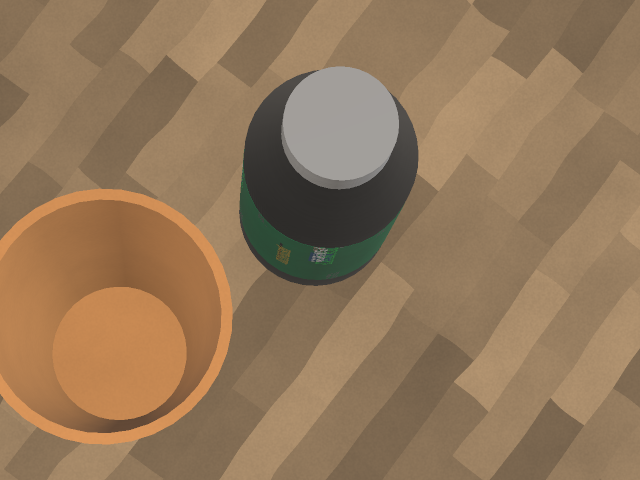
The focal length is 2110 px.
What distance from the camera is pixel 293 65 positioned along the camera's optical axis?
68.5cm

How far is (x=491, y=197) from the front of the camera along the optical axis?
0.682 metres

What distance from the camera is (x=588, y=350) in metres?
0.676

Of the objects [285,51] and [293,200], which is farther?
[285,51]

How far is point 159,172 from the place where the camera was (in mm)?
678

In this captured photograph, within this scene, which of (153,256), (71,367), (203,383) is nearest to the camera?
(203,383)

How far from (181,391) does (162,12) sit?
13.6 cm

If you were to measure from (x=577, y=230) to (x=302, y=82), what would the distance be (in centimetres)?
16.8

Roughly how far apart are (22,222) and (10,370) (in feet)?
0.141

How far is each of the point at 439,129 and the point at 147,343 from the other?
117 mm

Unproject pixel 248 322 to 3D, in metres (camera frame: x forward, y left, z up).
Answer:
(0.672, 0.023, -0.026)

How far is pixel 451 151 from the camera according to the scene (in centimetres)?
68.4

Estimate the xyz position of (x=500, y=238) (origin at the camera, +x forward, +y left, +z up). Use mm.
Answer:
(680, -58, 0)

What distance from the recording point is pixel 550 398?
0.673 metres

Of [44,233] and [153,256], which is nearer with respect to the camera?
[44,233]

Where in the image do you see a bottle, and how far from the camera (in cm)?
(325, 174), 54.0 cm

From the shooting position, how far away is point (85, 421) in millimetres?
614

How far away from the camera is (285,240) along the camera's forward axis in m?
0.600
